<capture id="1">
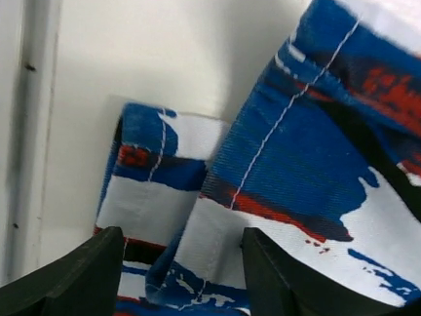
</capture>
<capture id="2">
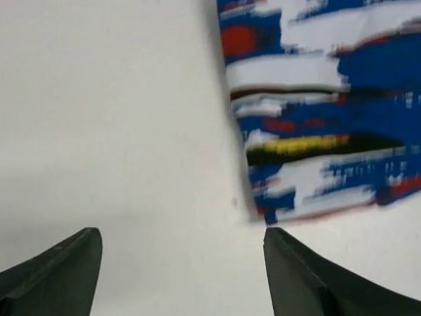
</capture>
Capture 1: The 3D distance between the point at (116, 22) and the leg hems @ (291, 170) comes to 8 centimetres.
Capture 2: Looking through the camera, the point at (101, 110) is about 37 centimetres away.
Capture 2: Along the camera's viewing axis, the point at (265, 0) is 37 centimetres out.
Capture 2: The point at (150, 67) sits 38 centimetres from the camera.
